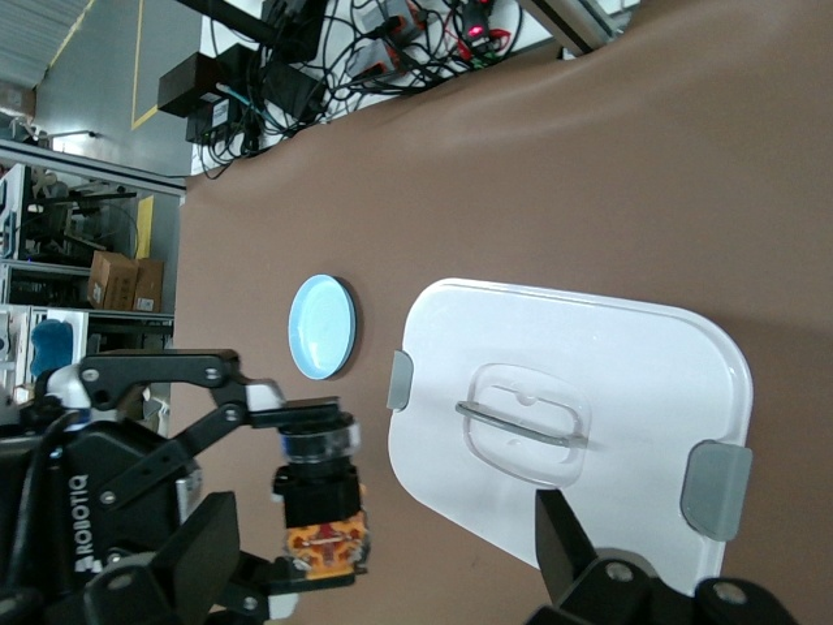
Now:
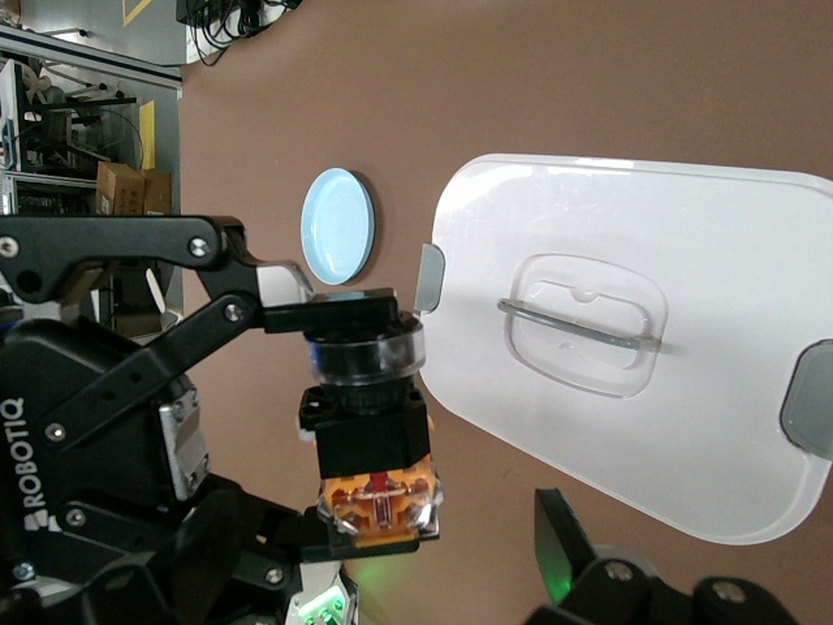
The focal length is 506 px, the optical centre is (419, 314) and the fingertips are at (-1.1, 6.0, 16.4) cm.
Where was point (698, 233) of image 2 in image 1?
[611, 352]
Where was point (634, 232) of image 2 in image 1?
[563, 348]
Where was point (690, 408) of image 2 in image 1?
[613, 497]
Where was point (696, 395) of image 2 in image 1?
[617, 486]
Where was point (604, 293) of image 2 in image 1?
[542, 398]
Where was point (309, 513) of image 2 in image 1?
[277, 561]
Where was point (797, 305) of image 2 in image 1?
[684, 412]
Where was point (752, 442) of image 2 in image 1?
[661, 526]
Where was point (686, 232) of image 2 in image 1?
[602, 350]
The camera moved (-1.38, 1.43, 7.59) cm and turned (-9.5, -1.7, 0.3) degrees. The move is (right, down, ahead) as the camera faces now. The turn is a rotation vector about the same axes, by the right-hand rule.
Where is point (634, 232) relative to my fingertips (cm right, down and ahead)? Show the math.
Match in image 1: (563, 348)
Lens distortion: small
Corrected for the turn = (563, 348) rotated by (9.5, 1.7, -0.3) degrees = (580, 263)
Disparity in x = 580 - 634 = -54 px
Pixels from centre = 580 - 419 = 161 px
Depth = (focal length · move right - pixels from centre · move ahead) / disparity = (506 · (-1.38) - 161 · 7.59) / (-54) = (-698.28 - 1221.99) / (-54) = -1920.27 / (-54) = 35.6 cm
Right of the camera = (x - centre x) · depth / focal length = (634 - 419) · 35.6 / 506 = 15.1 cm
Down from the camera = (y - centre y) · depth / focal length = (232 - 314) · 35.6 / 506 = -5.8 cm
Offset = (right, down, depth) - fingertips = (15.1, -5.8, 35.6) - (-1.1, 6.0, 16.4) = (16.2, -11.8, 19.2) cm
Would the fingertips close on that exact spot? no
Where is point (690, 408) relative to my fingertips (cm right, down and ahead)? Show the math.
Match in image 1: (613, 497)
Lens distortion: small
Corrected for the turn = (613, 497) rotated by (9.5, 1.7, -0.3) degrees = (622, 407)
Disparity in x = 622 - 690 = -68 px
Pixels from centre = 622 - 419 = 203 px
Depth = (focal length · move right - pixels from centre · move ahead) / disparity = (506 · (-1.38) - 203 · 7.59) / (-68) = (-698.28 - 1540.77) / (-68) = -2239.05 / (-68) = 32.9 cm
Right of the camera ≈ 17.8 cm
Down from the camera ≈ 6.2 cm
Offset = (right, down, depth) - fingertips = (17.8, 6.2, 32.9) - (-1.1, 6.0, 16.4) = (18.9, 0.2, 16.5) cm
Would the fingertips close on that exact spot? no
